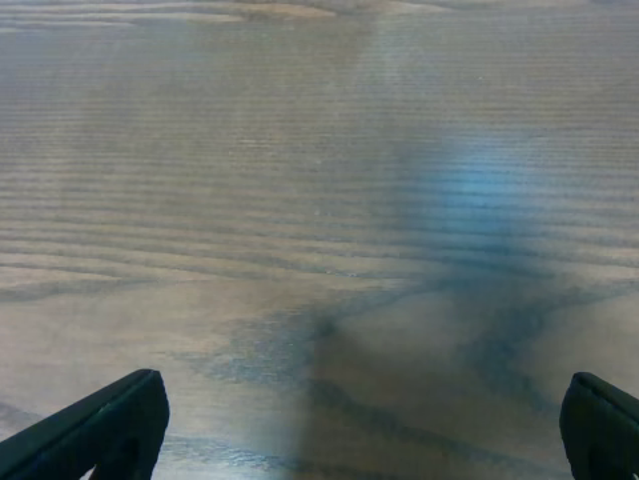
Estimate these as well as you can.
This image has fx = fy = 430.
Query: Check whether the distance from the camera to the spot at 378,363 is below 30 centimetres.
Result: Yes.
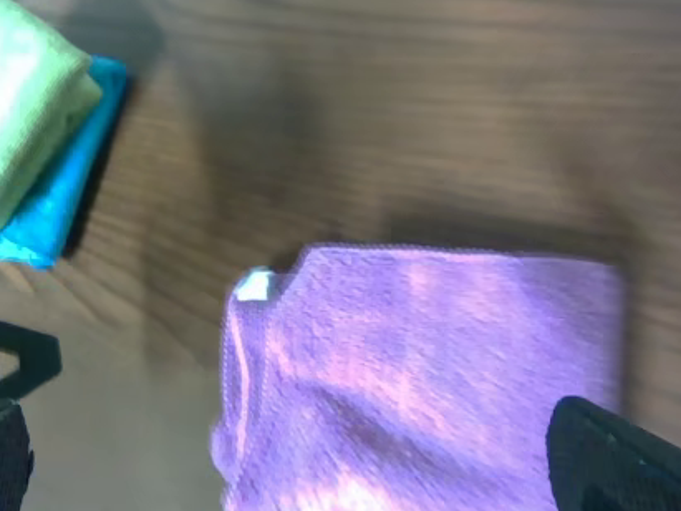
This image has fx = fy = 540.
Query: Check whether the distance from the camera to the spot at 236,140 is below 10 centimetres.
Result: No.
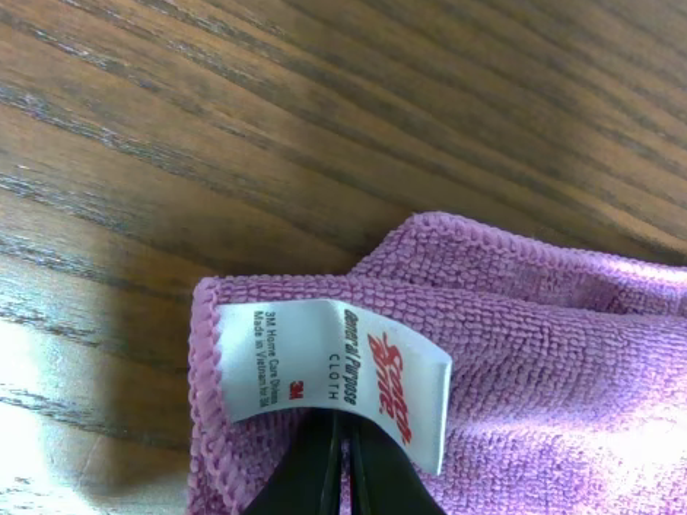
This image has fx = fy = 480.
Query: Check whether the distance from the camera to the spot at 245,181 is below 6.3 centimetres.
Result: No.
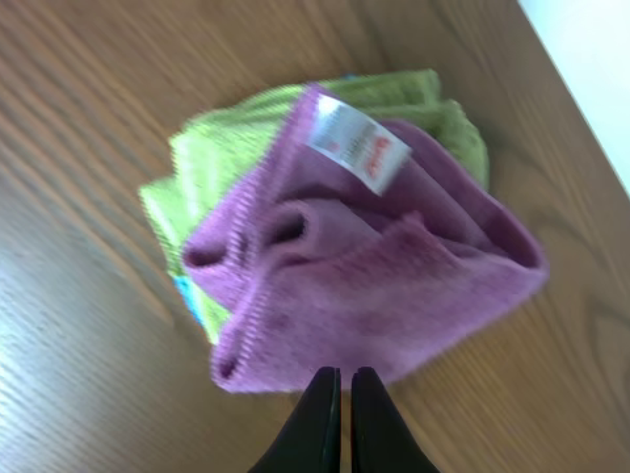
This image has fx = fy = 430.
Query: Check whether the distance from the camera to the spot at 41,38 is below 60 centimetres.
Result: Yes.
